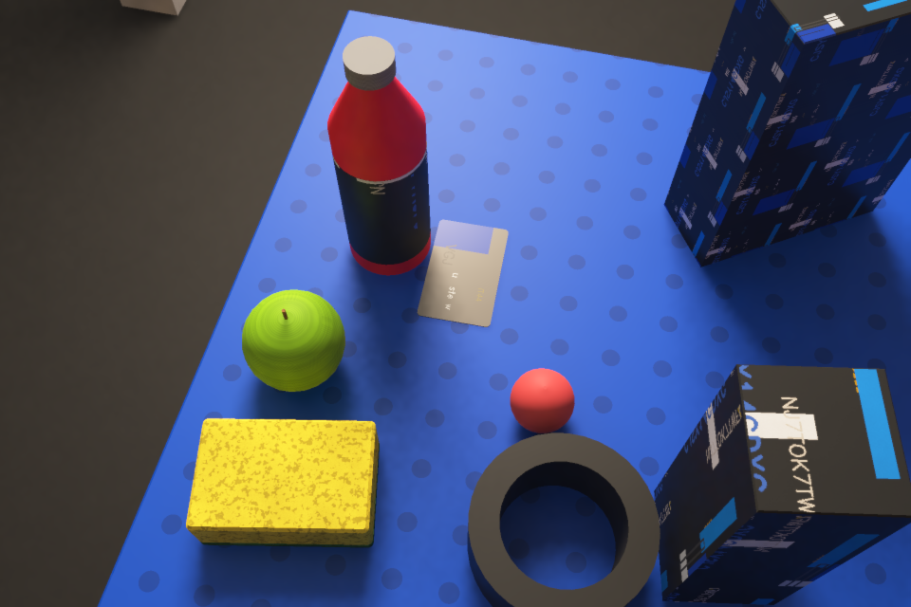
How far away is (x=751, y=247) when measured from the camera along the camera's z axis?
2.164 feet

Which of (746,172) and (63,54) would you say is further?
(63,54)

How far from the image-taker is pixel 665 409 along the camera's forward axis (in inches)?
23.77

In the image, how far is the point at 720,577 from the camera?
1.571ft

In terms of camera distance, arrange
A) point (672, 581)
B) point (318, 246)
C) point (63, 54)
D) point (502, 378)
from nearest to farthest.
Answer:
point (672, 581) → point (502, 378) → point (318, 246) → point (63, 54)

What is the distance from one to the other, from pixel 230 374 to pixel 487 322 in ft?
0.608

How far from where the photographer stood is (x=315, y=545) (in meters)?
0.554

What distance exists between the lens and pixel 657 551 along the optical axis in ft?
1.669

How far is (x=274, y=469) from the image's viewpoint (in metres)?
0.543

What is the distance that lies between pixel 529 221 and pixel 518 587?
289 mm

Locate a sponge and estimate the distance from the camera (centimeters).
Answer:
[285, 483], 53.9 centimeters

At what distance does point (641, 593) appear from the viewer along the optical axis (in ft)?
1.784

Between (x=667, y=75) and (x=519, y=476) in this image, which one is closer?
(x=519, y=476)

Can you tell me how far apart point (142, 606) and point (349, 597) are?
0.127 meters

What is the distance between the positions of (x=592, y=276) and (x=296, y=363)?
23.2cm

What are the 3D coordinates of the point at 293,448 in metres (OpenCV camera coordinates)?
(-0.101, 0.091, 0.550)

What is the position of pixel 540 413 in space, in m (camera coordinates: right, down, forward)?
(0.054, 0.070, 0.563)

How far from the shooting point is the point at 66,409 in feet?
4.156
